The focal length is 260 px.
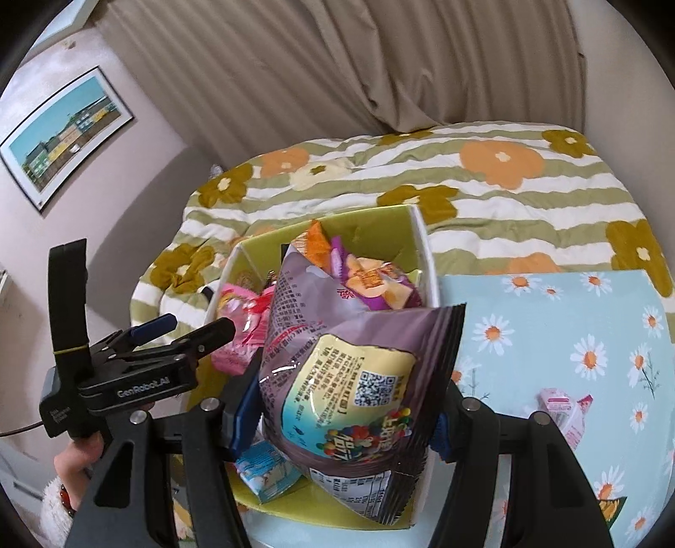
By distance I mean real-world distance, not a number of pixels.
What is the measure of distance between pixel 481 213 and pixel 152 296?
1.08 metres

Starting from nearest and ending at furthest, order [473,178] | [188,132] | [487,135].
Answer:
[473,178]
[487,135]
[188,132]

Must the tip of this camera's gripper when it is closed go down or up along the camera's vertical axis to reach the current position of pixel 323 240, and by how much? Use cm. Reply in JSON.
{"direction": "up", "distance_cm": 9.3}

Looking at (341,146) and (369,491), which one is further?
(341,146)

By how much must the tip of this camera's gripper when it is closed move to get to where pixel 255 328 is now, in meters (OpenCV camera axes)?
(-0.077, 0.001, 0.098)

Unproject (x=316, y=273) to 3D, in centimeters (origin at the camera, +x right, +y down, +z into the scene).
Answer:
(-0.9, -0.5, 10.7)

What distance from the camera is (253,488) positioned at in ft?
0.53

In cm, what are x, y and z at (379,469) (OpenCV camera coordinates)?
(1.5, 6.7, 7.8)

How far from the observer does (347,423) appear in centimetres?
7.2

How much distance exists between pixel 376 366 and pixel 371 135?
1.36 m

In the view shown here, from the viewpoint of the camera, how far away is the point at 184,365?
116 mm

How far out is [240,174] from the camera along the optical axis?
1068 millimetres

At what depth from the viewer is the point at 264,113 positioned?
3.589 feet

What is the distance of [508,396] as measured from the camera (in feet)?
0.73

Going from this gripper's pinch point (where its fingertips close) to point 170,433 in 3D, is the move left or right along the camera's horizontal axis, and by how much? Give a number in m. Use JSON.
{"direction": "left", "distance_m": 0.058}

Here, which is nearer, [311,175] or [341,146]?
[311,175]

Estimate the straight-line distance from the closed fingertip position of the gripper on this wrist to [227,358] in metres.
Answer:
0.17

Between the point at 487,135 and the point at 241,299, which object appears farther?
the point at 487,135

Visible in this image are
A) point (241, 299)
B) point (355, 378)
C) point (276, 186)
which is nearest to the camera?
point (355, 378)

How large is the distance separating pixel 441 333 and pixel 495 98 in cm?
135.0

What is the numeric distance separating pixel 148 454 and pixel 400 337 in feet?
0.29

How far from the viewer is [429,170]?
74.3 centimetres

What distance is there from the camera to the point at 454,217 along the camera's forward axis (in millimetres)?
599

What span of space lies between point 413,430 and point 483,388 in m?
0.22

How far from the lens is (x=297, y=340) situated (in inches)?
3.53

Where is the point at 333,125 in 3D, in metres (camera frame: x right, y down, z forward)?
(-0.024, -0.829, 1.147)

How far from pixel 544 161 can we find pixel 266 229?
1029 millimetres
